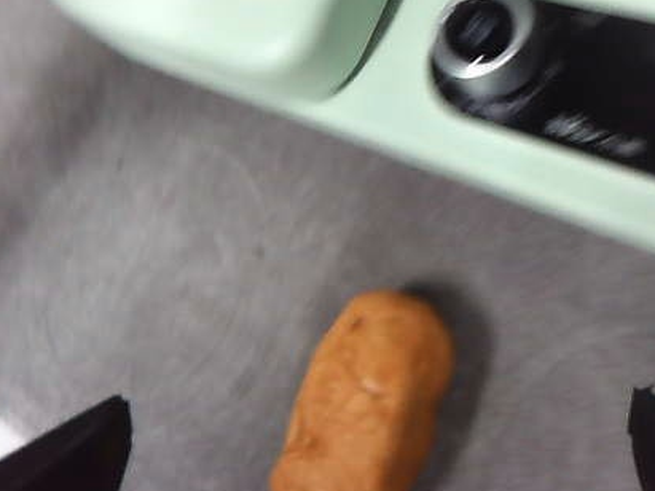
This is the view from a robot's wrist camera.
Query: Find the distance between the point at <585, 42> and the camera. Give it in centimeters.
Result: About 23.7 cm from the camera.
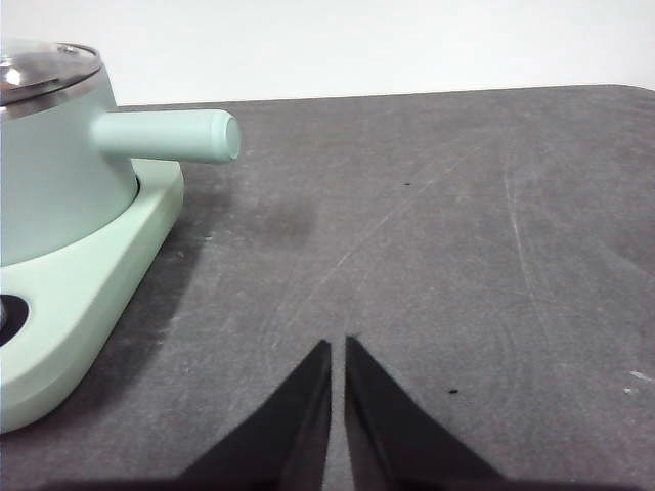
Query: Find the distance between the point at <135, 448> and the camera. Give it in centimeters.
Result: About 22.9 cm from the camera.
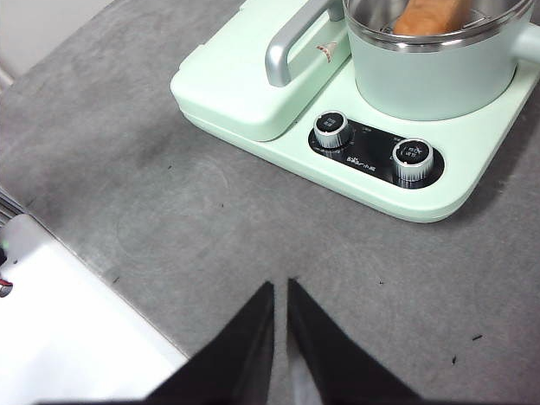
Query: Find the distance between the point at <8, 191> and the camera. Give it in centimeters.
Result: About 57.6 cm from the camera.
